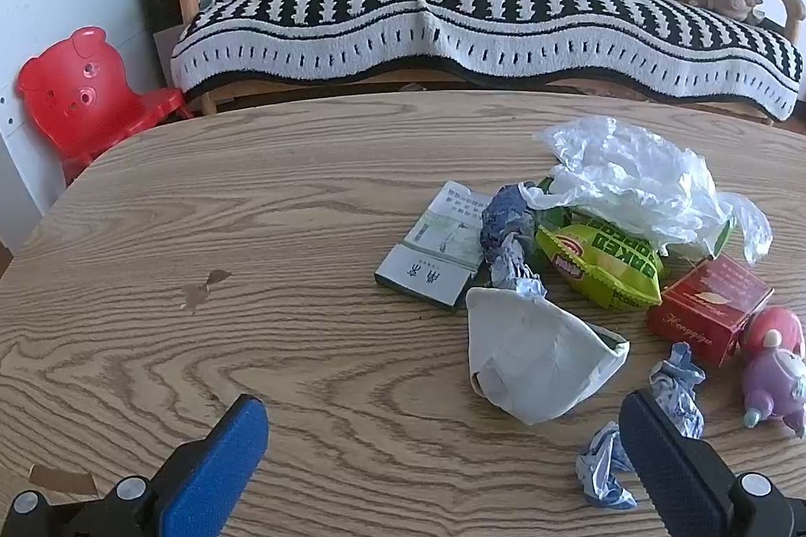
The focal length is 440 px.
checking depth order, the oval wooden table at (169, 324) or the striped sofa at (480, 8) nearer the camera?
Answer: The oval wooden table.
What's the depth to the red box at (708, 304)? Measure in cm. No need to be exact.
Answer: 22 centimeters.
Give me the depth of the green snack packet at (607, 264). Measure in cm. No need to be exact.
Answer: 23 centimeters.
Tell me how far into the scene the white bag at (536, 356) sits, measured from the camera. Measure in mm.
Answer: 182 millimeters.
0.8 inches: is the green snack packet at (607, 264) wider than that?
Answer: Yes.
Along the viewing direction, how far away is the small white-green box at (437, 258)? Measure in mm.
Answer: 277 millimeters.
